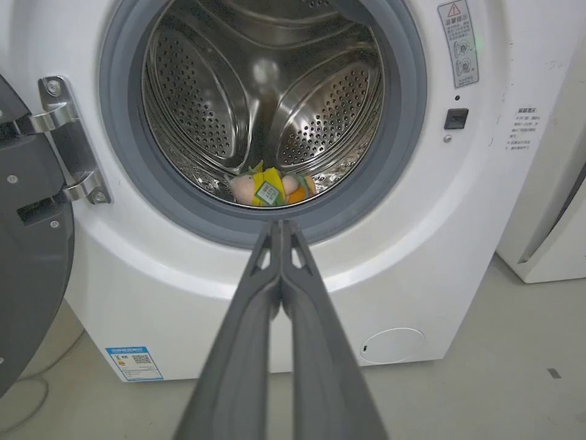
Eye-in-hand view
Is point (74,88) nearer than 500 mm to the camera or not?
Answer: Yes.
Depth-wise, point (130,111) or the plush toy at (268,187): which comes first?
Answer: Point (130,111).
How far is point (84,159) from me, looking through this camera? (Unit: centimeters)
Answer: Approx. 31.8 cm.
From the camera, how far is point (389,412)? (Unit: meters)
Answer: Approx. 0.524 m.
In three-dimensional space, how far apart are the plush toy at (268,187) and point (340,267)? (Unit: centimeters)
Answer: Approx. 18.6 cm.
